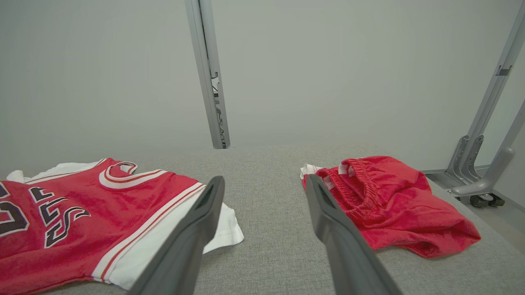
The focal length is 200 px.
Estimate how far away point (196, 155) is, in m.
0.436
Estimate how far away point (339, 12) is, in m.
0.591
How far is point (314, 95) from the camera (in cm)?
70.2
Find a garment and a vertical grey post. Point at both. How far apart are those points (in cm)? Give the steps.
Garment: at (403, 218), depth ≈ 21.8 cm
Vertical grey post: at (201, 51), depth ≈ 62.1 cm
Difference across the image ≈ 53.0 cm
Depth difference = 62.1 - 21.8 = 40.3 cm
Straight-line distance = √(difference across the image² + depth difference²) = √(53.0² + 40.3²) = 66.6 cm
